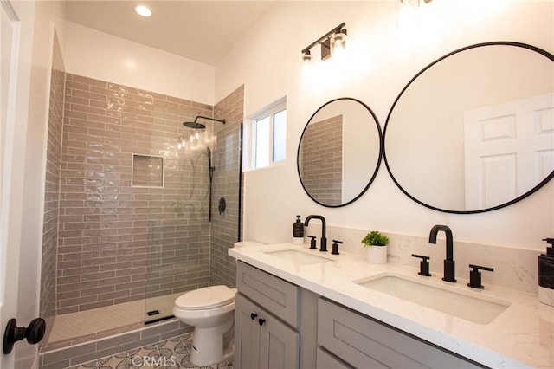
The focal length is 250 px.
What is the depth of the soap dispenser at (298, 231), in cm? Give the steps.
Opposite edges: (298, 215), (298, 244)
True size ≈ 20.9 cm
Size in the image = 244 − 215 = 29 px
Depth = focal length × true size / size in the image = 250 × 20.9 / 29 = 180.2 cm
